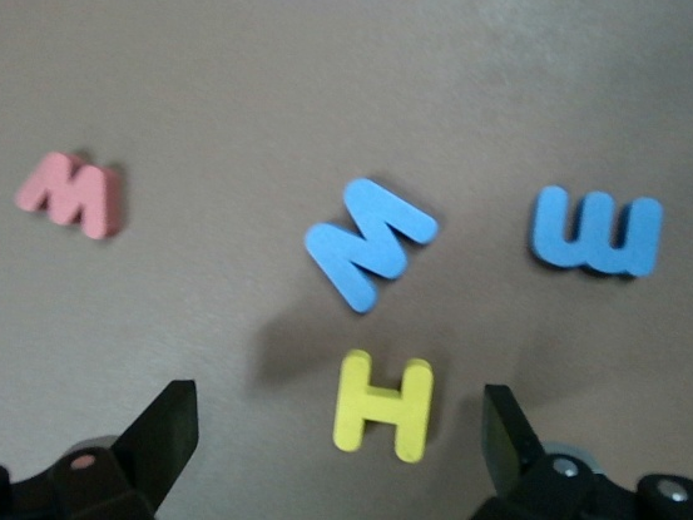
(1) Teleop here, how wide is the pink letter so I can set the jaws?
Solution: 2.3 cm
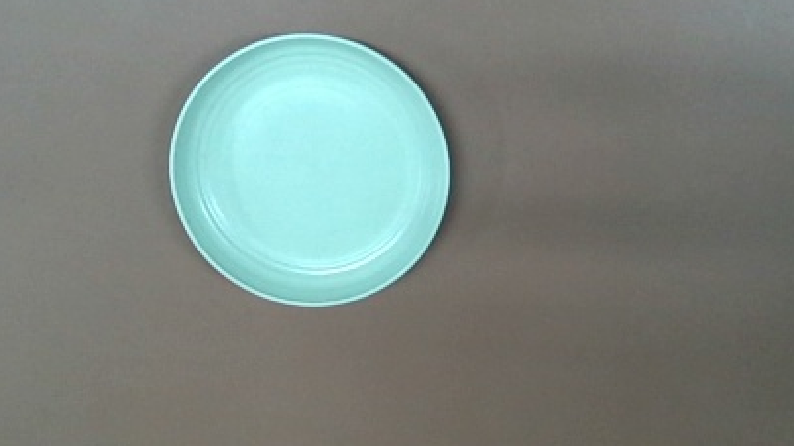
(2) Teleop here, how wide is the green plate so I can set the jaws?
Solution: 20.0 cm
